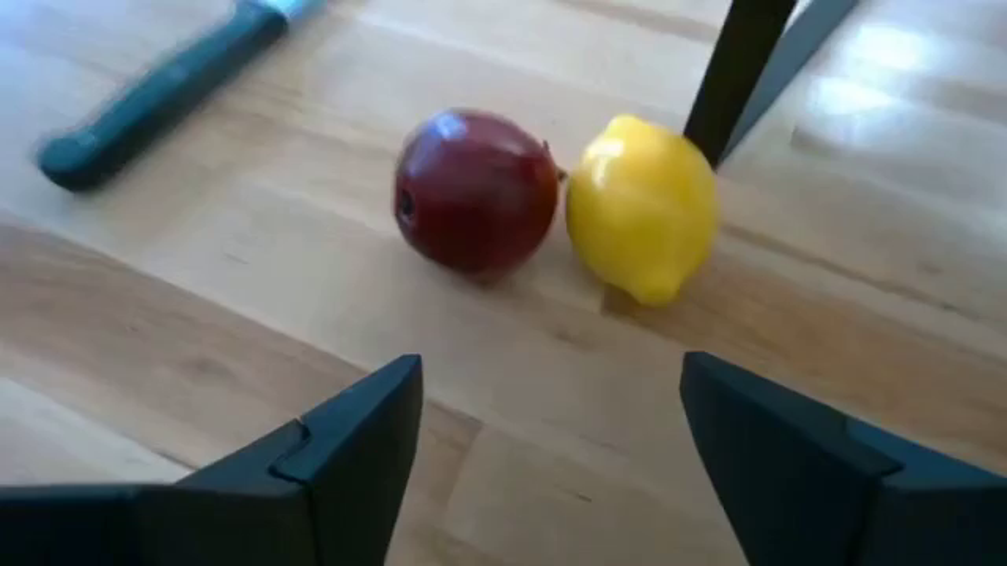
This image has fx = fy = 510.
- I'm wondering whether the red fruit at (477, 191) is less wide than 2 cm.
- no
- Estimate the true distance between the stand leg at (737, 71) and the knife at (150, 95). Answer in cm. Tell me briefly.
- 20.4 cm
